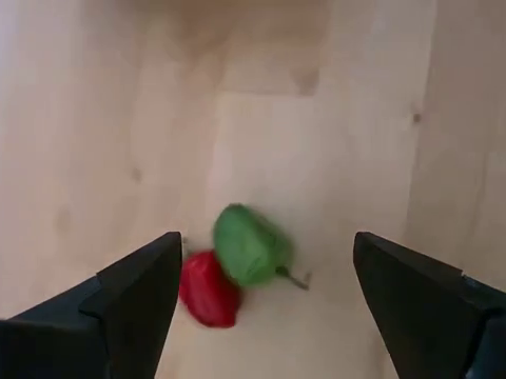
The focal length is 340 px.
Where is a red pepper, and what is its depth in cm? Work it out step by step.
Pixel: (209, 293)
Edges: (186, 260), (231, 326)
Apparent span = sqrt((231 - 186)^2 + (326 - 260)^2) = 80 px
Real span: about 3.5 cm
Distance = focal length * real span / apparent span = 340 * 3.5 / 80 = 14.9 cm
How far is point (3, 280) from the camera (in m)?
0.205
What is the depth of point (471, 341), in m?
0.061
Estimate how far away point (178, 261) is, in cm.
10.0
